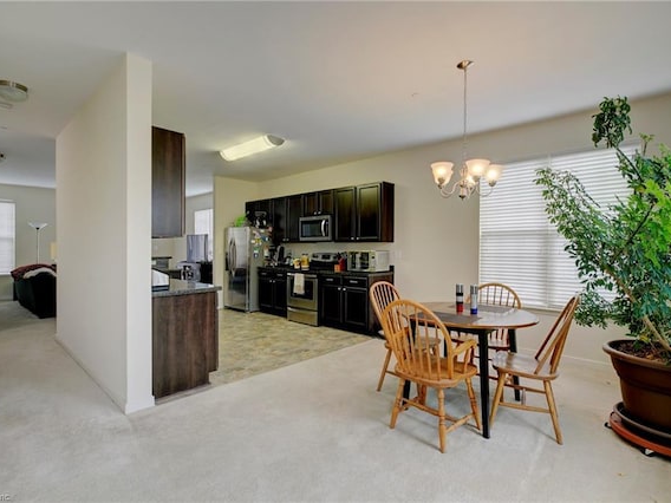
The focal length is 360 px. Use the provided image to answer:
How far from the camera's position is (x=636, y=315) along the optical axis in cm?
212

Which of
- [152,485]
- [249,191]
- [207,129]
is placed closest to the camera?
[152,485]

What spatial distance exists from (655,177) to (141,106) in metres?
3.50

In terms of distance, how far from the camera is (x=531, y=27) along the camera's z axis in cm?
225

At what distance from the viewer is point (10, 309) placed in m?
6.95

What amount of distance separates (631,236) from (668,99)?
212 cm

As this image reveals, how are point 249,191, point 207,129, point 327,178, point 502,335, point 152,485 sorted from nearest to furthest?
point 152,485
point 502,335
point 207,129
point 327,178
point 249,191

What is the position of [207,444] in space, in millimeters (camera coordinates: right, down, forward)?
(-784, 1186, 2229)

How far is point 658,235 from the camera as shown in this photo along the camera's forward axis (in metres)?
1.95

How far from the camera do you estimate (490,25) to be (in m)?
2.24

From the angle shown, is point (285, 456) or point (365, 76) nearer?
point (285, 456)

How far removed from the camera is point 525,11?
2.09m

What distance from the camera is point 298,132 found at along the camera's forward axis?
4.40m

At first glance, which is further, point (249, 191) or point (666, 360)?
point (249, 191)

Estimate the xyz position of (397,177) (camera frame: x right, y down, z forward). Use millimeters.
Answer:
(919, -1087, 5249)

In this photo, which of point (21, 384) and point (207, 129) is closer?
point (21, 384)

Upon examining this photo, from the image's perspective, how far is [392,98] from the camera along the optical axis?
336 cm

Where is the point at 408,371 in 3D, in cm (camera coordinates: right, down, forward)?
(47, 78, 231)

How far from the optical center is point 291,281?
6.04 metres

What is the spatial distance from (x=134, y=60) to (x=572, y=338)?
4.69 m

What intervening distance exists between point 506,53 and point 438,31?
61cm

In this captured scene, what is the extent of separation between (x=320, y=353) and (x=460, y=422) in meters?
2.15

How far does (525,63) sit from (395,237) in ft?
9.70
